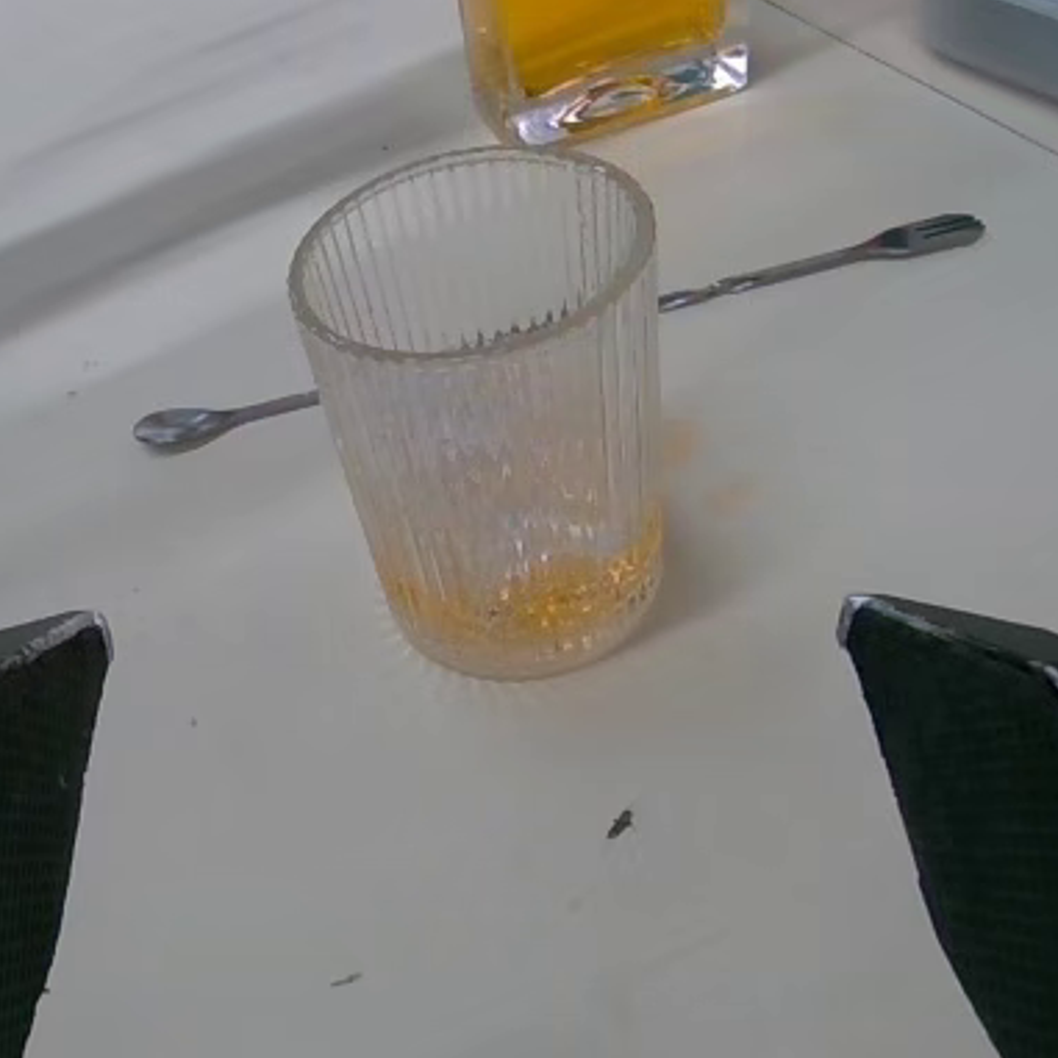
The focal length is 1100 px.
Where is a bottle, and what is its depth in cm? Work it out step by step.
Location: (601, 9)
Edges: (465, 24), (742, 24)
Apparent span = 742 - 465 = 277 px
Real span ≈ 9.6 cm
Distance from the camera = focal length × real span / apparent span = 1100 × 9.6 / 277 = 38.1 cm
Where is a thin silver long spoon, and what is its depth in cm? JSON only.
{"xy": [168, 431], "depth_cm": 32.5}
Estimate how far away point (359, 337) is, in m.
0.23
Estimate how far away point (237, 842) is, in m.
0.23
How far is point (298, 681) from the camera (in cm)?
25.7
